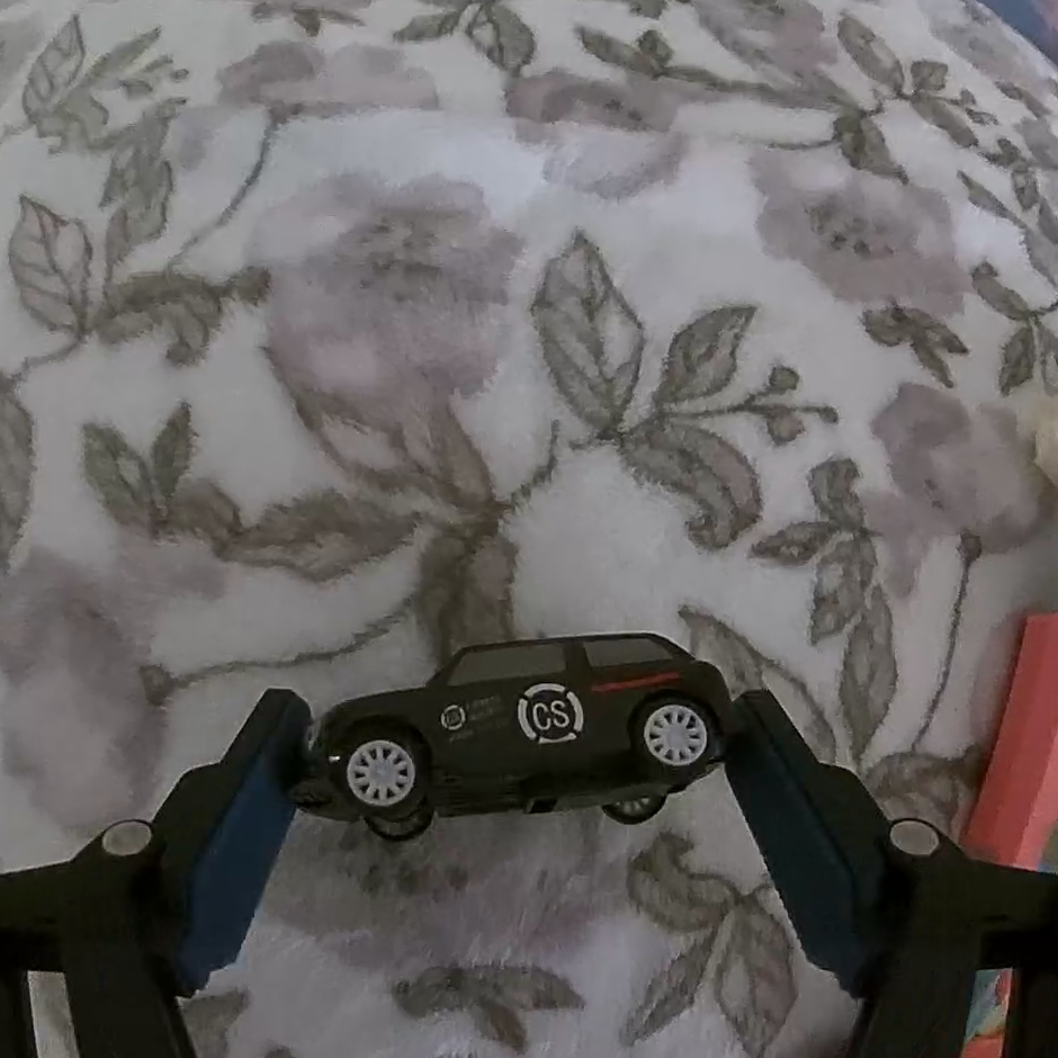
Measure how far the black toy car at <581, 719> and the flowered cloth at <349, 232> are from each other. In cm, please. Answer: 12.6 centimetres
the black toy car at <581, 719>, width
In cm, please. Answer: 2.6 centimetres
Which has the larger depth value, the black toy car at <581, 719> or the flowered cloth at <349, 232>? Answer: The flowered cloth
